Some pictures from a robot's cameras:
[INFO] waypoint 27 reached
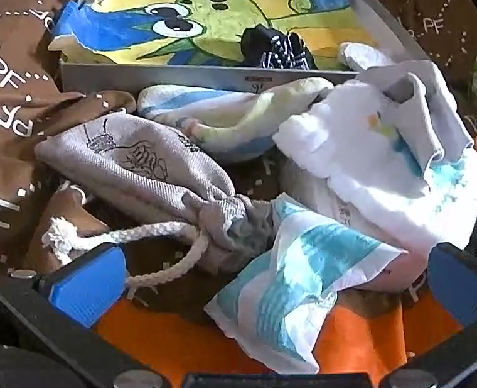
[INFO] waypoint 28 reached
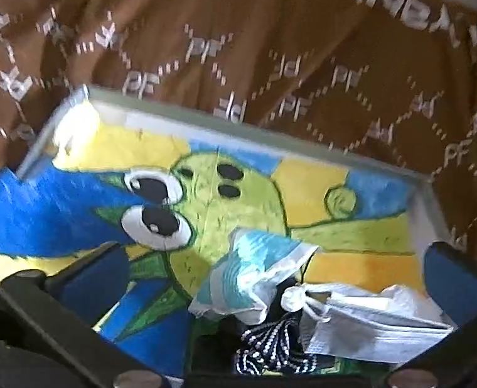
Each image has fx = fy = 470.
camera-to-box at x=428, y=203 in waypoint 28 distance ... 442 mm.
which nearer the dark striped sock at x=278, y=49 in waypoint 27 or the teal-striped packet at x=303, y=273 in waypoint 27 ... The teal-striped packet.
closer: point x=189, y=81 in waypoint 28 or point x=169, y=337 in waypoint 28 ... Point x=169, y=337 in waypoint 28.
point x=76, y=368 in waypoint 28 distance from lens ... 69 mm.
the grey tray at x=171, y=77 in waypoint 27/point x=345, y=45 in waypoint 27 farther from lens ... Point x=345, y=45 in waypoint 27.
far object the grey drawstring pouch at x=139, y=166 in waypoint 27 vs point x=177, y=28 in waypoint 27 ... Point x=177, y=28 in waypoint 27.
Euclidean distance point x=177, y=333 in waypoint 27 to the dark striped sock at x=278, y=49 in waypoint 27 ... 290 mm.
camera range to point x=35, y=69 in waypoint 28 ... 438 mm.
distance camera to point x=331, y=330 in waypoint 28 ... 284 mm.
